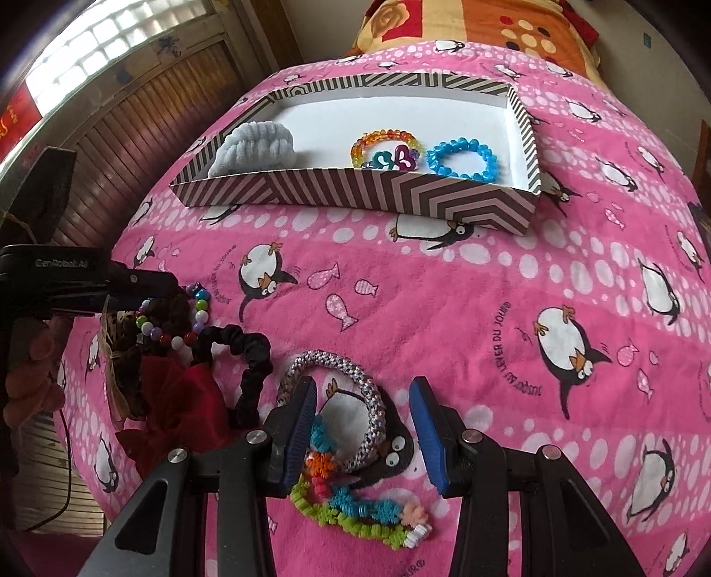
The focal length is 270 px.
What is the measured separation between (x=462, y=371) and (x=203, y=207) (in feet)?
0.90

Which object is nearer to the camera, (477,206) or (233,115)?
(477,206)

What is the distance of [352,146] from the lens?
22.0 cm

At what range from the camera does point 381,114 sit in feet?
0.80

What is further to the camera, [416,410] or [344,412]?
[344,412]

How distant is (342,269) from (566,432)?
0.15 meters

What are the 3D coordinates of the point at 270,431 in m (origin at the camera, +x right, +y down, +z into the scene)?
(-0.027, 0.037, 0.078)

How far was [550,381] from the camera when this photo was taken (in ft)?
0.35

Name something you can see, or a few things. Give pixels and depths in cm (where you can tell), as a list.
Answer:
- striped box [355,195]: 16.6 cm
- silver braided bracelet [355,394]

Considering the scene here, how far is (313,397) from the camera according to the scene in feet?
0.36

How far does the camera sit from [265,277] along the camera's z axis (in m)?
0.17

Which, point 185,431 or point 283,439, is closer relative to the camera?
point 283,439

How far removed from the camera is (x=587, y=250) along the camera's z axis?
132 millimetres

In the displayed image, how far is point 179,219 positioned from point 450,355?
0.961 ft

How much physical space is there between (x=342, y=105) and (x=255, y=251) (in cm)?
24.4

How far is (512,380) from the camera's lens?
114 mm

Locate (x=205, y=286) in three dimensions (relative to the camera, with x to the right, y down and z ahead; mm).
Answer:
(-115, -21, 183)

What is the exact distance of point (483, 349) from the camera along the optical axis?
0.12 m
